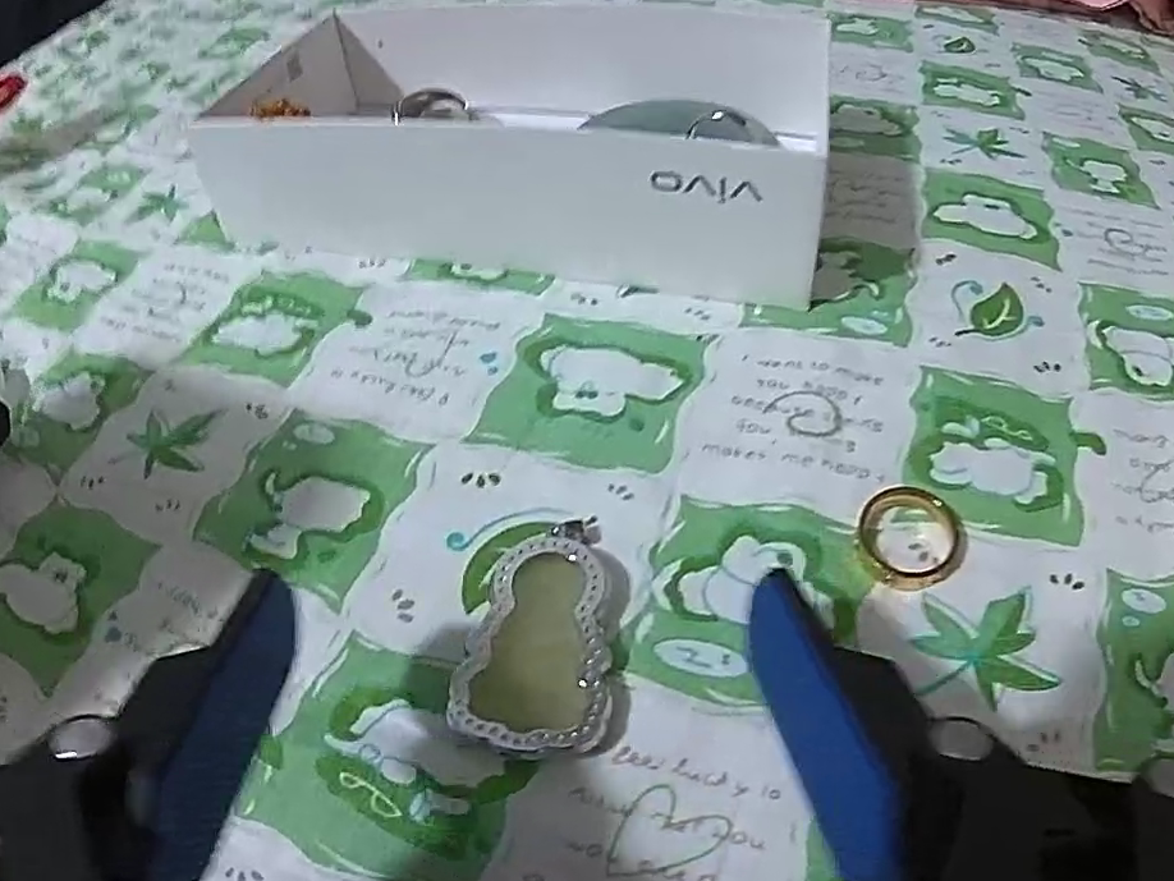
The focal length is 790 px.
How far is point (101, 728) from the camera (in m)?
0.07
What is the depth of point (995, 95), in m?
0.26
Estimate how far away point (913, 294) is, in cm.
18.7
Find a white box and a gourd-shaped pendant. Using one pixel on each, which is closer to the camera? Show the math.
White box: pixel (516, 191), depth ≈ 19.6 cm
Gourd-shaped pendant: pixel (530, 687), depth ≈ 12.8 cm
Depths: 12.8 < 19.6
Answer: gourd-shaped pendant
